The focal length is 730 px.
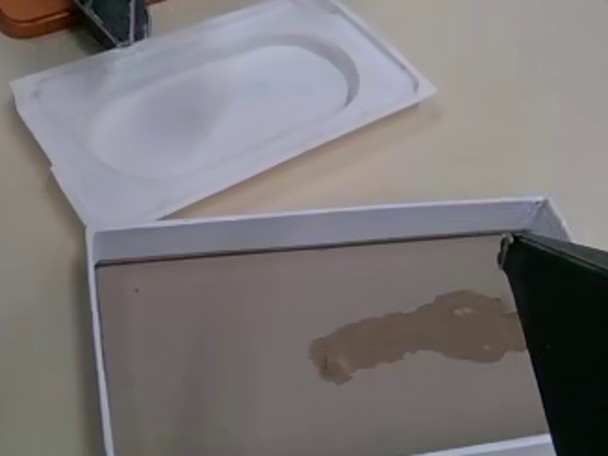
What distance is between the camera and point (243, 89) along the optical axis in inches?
12.91

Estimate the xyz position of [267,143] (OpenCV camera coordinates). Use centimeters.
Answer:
(-1.6, -3.5, 30.8)

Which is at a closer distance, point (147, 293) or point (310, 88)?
point (147, 293)

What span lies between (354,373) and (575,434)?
0.530ft

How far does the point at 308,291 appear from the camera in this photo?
0.869 feet

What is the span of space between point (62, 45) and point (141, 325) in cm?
15.0

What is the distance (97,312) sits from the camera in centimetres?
23.7

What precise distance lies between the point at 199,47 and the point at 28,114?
0.084 m

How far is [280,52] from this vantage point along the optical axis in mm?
351

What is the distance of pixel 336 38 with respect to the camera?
14.08 inches

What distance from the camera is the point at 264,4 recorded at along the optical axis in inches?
14.20

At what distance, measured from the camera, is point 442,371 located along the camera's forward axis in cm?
25.2

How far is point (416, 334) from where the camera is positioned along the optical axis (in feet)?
0.856

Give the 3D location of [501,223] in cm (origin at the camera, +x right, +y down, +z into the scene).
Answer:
(7.6, -0.2, 29.9)

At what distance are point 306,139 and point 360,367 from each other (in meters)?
0.106

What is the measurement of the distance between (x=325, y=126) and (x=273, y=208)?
0.171 ft

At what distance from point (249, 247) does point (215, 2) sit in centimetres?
15.0

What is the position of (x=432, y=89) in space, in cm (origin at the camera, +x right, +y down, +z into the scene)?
(5.8, -6.3, 34.4)

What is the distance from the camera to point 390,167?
31.3 cm

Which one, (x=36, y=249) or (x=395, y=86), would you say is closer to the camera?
(x=36, y=249)
